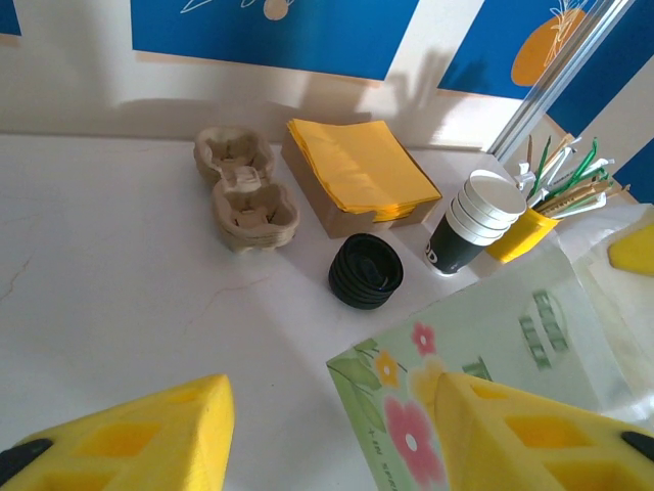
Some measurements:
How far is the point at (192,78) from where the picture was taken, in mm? 609 millimetres
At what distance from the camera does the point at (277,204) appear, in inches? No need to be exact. 22 inches
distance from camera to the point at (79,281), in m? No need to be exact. 0.45 metres
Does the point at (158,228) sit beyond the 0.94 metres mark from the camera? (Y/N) N
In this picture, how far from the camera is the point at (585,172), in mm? 640 millimetres
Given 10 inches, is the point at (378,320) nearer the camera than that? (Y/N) N
